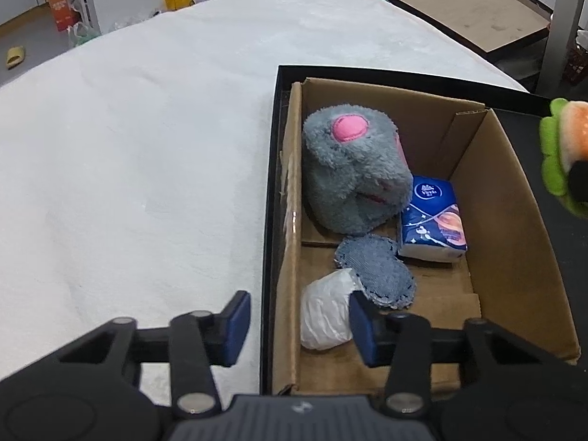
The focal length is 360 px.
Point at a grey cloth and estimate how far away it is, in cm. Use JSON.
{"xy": [386, 278], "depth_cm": 23.1}
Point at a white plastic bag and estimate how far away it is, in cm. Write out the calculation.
Position in the image: (325, 328)
Opposite edges: (319, 349), (337, 270)
Size in the image = sqrt((337 - 319)^2 + (349 - 270)^2) = 81 px
Real size: about 4.8 cm
Distance from the camera = focal length * real size / size in the image = 360 * 4.8 / 81 = 21.3 cm
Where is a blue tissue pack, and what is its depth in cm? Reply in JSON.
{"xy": [431, 234], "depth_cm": 24.5}
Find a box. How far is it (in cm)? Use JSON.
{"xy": [509, 282], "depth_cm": 20.7}
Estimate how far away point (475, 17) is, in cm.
60.0
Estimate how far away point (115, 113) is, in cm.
37.8
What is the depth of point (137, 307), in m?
0.240
